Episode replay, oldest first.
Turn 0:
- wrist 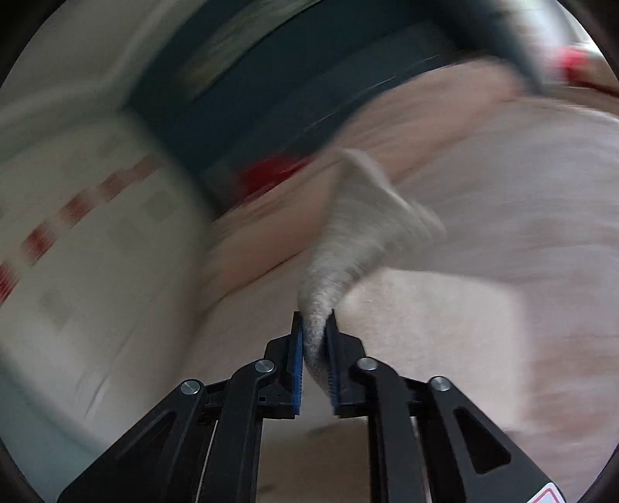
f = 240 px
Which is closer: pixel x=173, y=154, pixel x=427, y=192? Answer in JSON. {"estimate": "pixel x=427, y=192"}
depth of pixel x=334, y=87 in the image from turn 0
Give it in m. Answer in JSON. {"estimate_m": 1.269}
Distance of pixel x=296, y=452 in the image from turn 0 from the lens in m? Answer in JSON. {"estimate_m": 0.266}
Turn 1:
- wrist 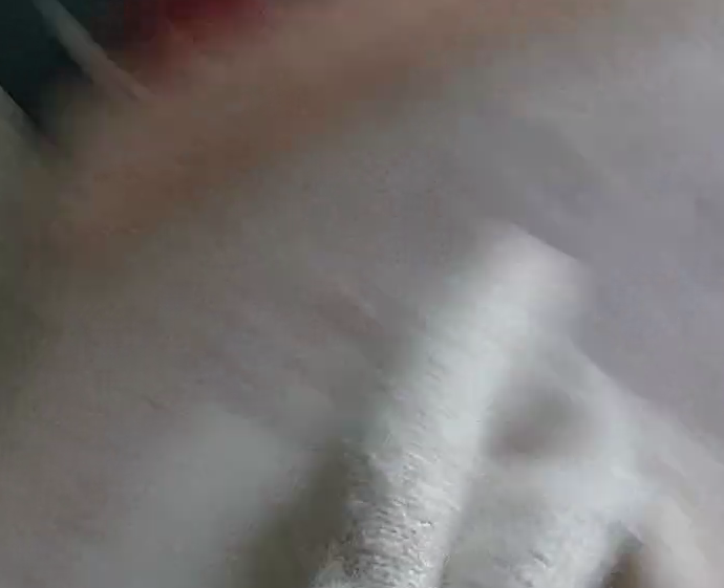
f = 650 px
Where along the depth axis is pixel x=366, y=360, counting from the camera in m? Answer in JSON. {"estimate_m": 0.436}
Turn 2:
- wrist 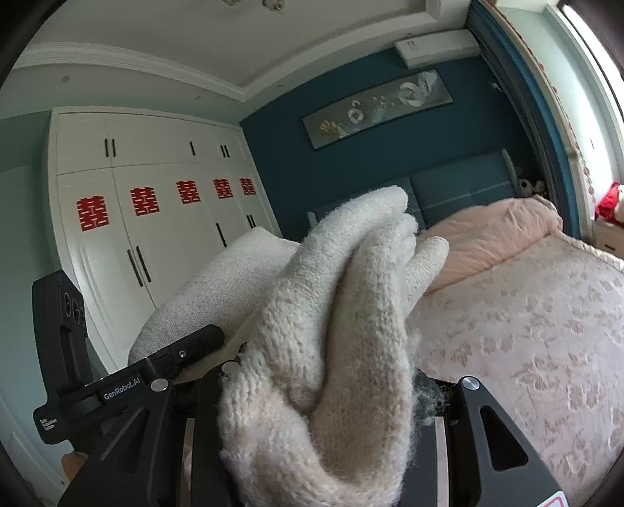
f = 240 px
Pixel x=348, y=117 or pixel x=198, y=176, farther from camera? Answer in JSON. {"estimate": "pixel x=348, y=117"}
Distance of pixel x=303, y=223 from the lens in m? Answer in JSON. {"estimate_m": 2.388}
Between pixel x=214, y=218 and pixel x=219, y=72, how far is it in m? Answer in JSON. {"estimate_m": 1.260}
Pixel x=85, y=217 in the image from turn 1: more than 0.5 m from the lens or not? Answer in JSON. {"estimate": true}
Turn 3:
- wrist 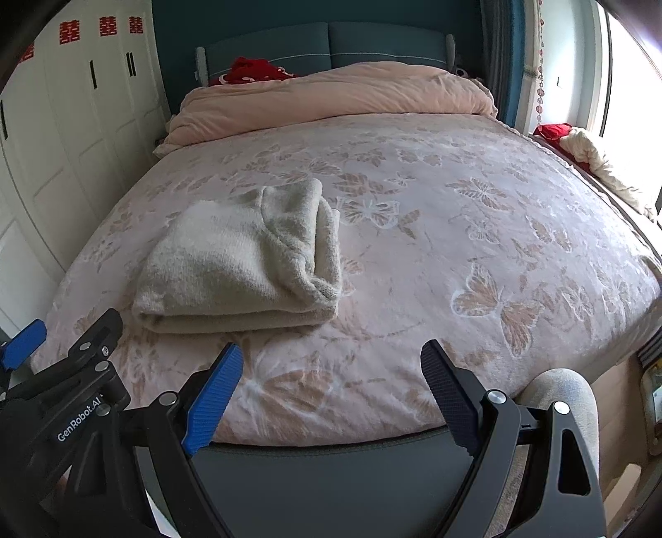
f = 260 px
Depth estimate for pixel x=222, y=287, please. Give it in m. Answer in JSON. {"estimate_m": 0.244}
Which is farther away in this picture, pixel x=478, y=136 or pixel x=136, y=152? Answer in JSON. {"estimate": "pixel x=136, y=152"}
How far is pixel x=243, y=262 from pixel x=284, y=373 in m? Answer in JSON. {"estimate_m": 0.122}
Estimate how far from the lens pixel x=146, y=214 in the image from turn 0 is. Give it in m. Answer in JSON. {"estimate_m": 1.480}
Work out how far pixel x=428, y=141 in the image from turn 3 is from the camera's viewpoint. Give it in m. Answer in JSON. {"estimate_m": 0.698}
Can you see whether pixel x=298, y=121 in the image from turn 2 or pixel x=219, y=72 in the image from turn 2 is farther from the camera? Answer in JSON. {"estimate": "pixel x=298, y=121 in the image from turn 2"}
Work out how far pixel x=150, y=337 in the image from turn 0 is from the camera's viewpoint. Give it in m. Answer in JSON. {"estimate_m": 1.157}
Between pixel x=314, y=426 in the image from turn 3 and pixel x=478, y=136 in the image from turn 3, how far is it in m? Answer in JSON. {"estimate_m": 1.104}
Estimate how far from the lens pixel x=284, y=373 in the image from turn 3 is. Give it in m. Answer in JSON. {"estimate_m": 0.242}
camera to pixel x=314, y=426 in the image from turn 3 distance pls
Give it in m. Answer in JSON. {"estimate_m": 0.215}
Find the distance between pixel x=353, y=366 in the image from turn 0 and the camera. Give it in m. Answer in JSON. {"estimate_m": 0.079}
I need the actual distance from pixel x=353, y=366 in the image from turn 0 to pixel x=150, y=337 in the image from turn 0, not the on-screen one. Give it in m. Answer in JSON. {"estimate_m": 1.522}
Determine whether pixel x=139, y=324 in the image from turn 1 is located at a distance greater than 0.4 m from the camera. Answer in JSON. {"estimate": true}
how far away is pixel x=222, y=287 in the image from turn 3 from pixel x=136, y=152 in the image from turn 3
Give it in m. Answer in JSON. {"estimate_m": 1.824}
